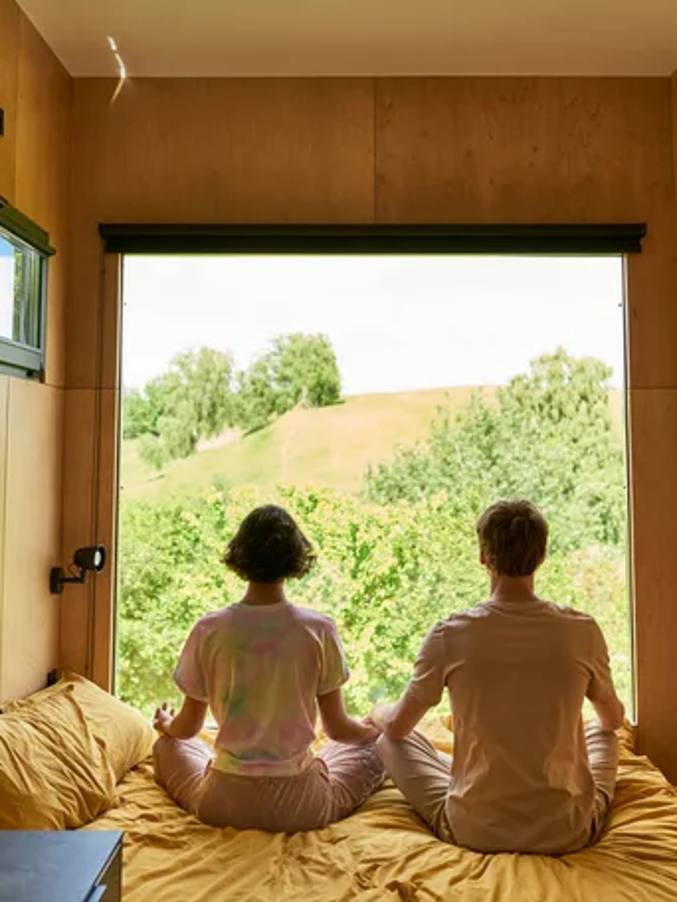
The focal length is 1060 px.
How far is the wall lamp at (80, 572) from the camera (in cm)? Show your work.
Opposite edges: (49, 587), (106, 550)
True span ≈ 22.5 cm
Span in the image = √((106 - 49)² + (587 - 550)²) = 68 px
Depth = focal length × true span / span in the image = 1060 × 22.5 / 68 = 350.7 cm
